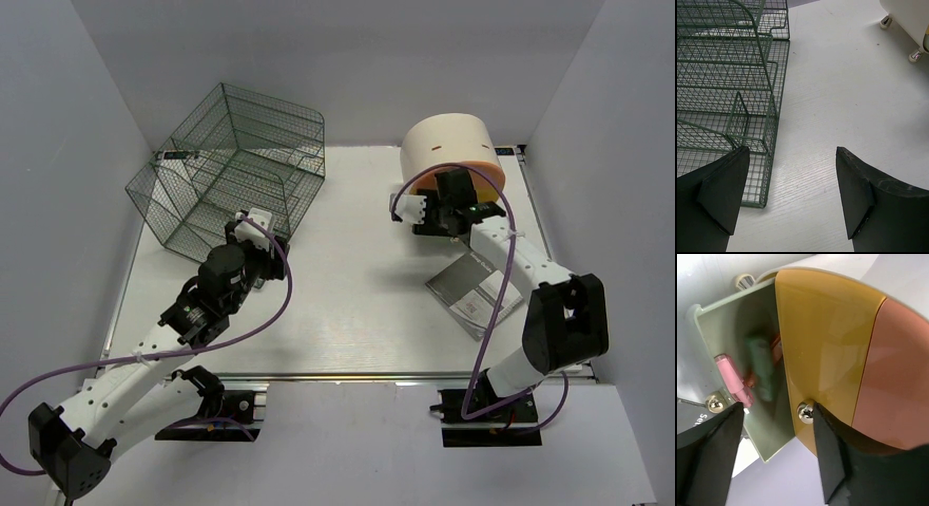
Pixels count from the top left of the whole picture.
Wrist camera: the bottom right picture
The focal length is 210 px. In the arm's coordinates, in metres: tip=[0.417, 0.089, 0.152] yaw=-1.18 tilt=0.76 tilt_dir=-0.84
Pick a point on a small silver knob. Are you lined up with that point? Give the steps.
Small silver knob: at (805, 411)
Going straight down, the gripper lands at: (700, 341)
Offset right in the picture ≈ 0.033 m
Offset up in the picture ≈ -0.029 m
Picture right, in the arm's axes = (cos(yaw), sin(yaw)) = (cos(-1.18), sin(-1.18)) = (0.381, -0.925)
Picture up, in the arm's axes = (-sin(yaw), cos(yaw)) = (0.925, 0.381)
Move = offset right × picture right + offset up × picture up = 0.033 × (0.381, -0.925) + (-0.029) × (0.925, 0.381) = (-0.014, -0.042) m
New position = tip + move = (0.417, 0.089) + (-0.014, -0.042) = (0.403, 0.047) m
Distance to move = √((-0.014)² + (-0.042)²) = 0.044 m
Lined up (within 0.02 m)? 0.044 ≥ 0.02, so no
